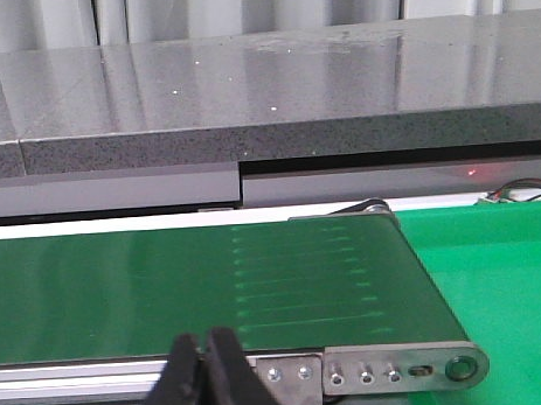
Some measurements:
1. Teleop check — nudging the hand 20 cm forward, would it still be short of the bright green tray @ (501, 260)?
yes
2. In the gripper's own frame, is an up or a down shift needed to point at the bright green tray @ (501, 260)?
The gripper should go down.
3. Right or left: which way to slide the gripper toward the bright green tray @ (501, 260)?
Right, that's it.
